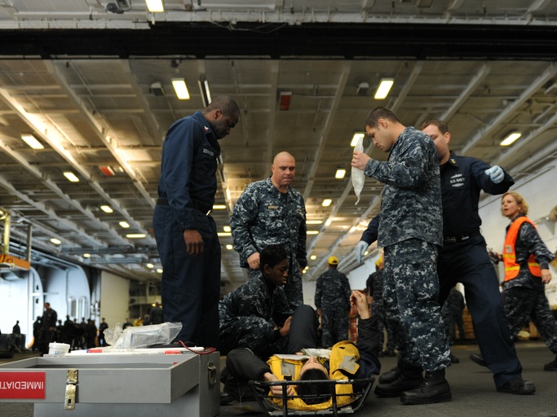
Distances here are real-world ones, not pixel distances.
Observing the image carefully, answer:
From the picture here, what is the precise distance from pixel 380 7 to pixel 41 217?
762 inches

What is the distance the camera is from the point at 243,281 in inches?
1931

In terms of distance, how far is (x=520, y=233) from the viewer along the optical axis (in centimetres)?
530

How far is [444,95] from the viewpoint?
14.0 meters

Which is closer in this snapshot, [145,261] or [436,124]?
[436,124]

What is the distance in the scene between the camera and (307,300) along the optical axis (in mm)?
50238

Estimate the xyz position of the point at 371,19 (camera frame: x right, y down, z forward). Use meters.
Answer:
(1.65, -3.34, 10.59)

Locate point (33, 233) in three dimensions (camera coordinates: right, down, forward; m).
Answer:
(-11.49, 1.18, 28.58)

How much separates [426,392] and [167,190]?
1.84 metres

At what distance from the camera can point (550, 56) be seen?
1104 cm

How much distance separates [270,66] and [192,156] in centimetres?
892

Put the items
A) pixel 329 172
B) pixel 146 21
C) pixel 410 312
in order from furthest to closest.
pixel 329 172
pixel 146 21
pixel 410 312

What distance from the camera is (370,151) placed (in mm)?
17584

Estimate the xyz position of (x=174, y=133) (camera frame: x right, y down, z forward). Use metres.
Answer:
(-0.64, -0.46, 3.73)

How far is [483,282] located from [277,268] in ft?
3.95

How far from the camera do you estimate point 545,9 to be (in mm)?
10489

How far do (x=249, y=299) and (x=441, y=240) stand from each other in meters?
1.18

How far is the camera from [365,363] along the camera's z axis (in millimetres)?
2877

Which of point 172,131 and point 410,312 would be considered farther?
point 172,131

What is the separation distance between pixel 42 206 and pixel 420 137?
2219 centimetres

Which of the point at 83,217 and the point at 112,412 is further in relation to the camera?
the point at 83,217

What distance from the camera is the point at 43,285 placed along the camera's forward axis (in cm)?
3770

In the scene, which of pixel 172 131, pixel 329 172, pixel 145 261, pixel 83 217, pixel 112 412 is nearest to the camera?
pixel 112 412
